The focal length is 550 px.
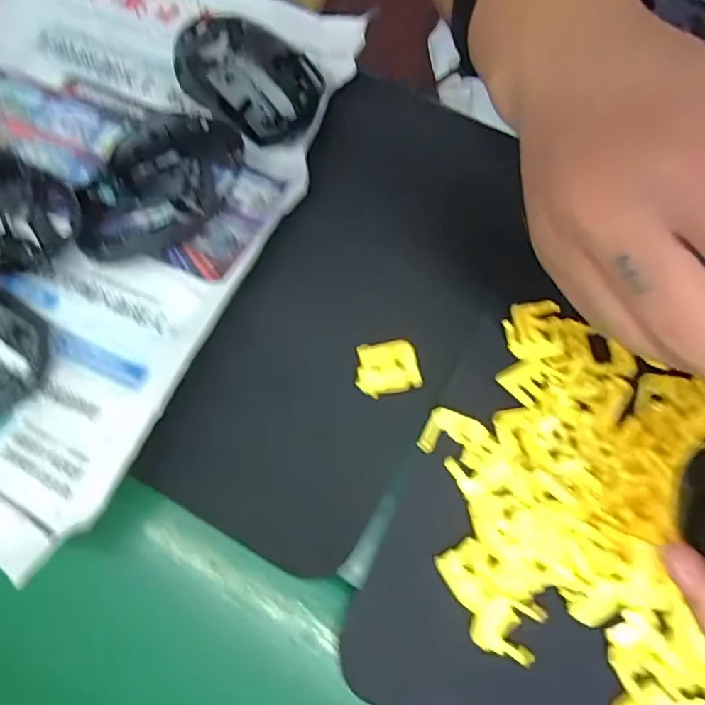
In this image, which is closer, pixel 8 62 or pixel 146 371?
pixel 146 371

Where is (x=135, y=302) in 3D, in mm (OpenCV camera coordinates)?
(-132, -30, 320)

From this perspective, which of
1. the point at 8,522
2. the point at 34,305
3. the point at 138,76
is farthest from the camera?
the point at 138,76

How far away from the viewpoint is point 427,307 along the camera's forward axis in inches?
13.41

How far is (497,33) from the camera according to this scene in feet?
0.736

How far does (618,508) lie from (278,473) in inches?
7.01

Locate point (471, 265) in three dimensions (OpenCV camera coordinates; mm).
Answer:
(74, -56, 355)

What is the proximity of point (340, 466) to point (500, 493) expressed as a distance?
0.089m

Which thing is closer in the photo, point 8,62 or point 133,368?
point 133,368

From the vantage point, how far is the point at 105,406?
11.67 inches

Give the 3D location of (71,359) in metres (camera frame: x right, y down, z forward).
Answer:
(-0.166, 0.004, 0.311)

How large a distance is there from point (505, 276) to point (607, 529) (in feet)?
0.499

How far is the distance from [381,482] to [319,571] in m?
0.059

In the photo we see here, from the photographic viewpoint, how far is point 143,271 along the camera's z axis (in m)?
0.323

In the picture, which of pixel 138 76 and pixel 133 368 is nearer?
pixel 133 368

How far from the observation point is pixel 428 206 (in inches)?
14.02

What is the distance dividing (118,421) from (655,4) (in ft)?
1.049

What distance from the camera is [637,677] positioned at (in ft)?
0.954

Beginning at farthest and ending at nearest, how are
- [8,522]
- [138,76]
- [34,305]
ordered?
[138,76] > [34,305] > [8,522]

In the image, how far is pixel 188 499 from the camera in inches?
12.02

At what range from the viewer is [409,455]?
0.332 meters

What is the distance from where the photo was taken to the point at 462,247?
1.168ft

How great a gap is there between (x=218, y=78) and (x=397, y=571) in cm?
31.0
